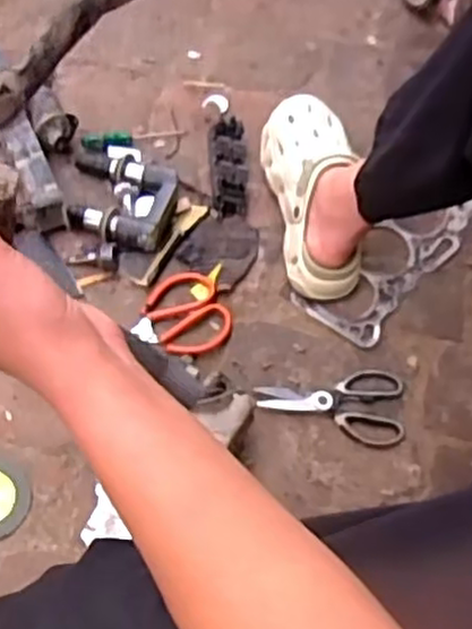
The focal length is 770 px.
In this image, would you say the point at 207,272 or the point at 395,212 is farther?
the point at 207,272

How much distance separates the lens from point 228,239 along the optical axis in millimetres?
1045

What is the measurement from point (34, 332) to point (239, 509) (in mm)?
120

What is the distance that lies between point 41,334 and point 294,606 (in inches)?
6.32

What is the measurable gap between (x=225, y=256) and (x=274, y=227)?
0.09 m

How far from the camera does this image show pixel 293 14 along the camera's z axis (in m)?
1.29

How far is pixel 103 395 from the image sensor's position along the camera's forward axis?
340mm

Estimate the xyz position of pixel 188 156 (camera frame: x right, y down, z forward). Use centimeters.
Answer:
(-6.9, -21.0, 112.2)

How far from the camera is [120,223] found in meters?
1.02

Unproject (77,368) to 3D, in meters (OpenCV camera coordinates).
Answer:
(-0.071, 0.024, 0.340)

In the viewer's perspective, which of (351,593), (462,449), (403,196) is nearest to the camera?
(351,593)

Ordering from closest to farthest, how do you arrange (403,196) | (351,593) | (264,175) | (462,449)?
(351,593) < (403,196) < (462,449) < (264,175)

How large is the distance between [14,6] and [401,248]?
0.67 meters

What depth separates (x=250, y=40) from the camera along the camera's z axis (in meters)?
1.25

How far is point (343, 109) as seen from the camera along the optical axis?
1.21 meters

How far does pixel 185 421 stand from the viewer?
1.165 feet

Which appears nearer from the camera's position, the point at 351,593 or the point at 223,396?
the point at 351,593

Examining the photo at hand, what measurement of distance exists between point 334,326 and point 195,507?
0.71 metres

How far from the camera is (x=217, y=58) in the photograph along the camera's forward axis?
122.2cm

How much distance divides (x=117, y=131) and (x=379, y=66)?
0.41 m

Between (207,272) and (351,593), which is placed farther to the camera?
(207,272)

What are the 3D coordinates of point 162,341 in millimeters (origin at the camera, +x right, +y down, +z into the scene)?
(-93, 36, 979)

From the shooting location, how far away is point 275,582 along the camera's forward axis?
1.035 ft
